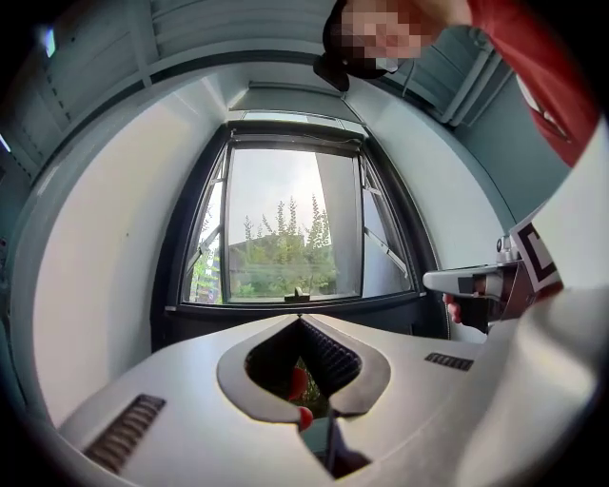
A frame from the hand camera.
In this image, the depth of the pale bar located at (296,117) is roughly 59.4 cm.
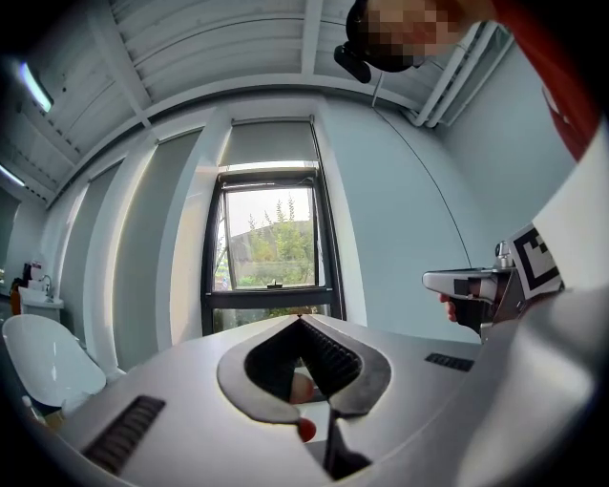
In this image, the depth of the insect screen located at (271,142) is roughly 98.7 cm.
